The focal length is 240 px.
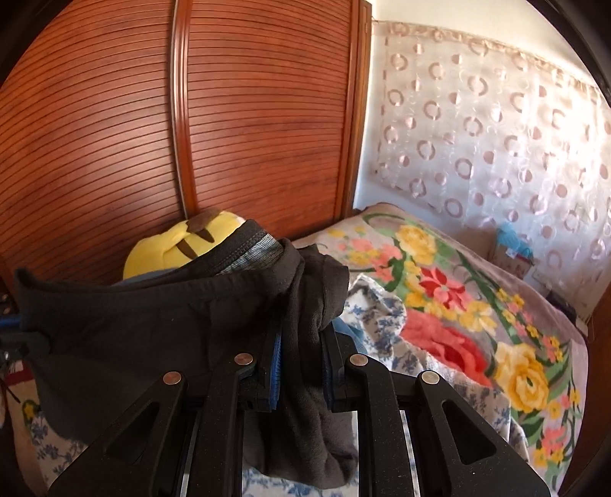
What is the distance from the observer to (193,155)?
1.842 ft

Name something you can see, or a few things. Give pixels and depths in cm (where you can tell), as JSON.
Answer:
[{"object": "circle-patterned curtain", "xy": [496, 134]}, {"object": "floral blanket", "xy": [458, 306], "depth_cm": 67.6}, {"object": "blue-flowered sheet", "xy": [382, 317], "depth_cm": 58.0}, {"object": "pants", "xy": [152, 329], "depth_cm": 14.2}]

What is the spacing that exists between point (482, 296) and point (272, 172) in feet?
3.027

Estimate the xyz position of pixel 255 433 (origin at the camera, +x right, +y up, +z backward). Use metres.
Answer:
(-0.022, -0.089, -0.090)

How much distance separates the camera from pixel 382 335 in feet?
1.750

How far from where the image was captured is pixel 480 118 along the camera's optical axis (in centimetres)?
102.8

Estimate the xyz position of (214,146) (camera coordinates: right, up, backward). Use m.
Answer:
(-0.239, 0.302, -0.592)

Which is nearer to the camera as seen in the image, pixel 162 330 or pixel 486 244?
pixel 162 330

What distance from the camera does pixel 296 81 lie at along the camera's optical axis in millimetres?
637

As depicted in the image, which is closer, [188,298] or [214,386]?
[214,386]

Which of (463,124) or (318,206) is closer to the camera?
(318,206)

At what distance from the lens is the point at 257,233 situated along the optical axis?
131mm

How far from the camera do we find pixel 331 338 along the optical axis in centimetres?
9.3

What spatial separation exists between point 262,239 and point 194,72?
60.1cm

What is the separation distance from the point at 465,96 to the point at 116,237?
202.0 centimetres

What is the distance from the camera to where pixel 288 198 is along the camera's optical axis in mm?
887

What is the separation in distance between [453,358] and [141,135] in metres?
1.037

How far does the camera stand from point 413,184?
65.38 inches
